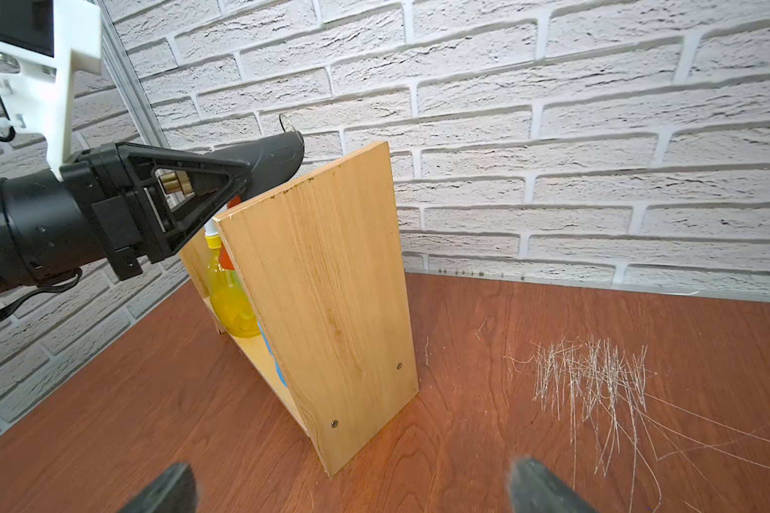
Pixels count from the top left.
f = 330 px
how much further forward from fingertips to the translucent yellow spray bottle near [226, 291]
Around 334 mm forward.
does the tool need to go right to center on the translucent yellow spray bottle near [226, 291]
no
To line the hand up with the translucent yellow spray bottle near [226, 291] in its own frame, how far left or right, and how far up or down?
Move the gripper 177 mm left and 111 mm down.
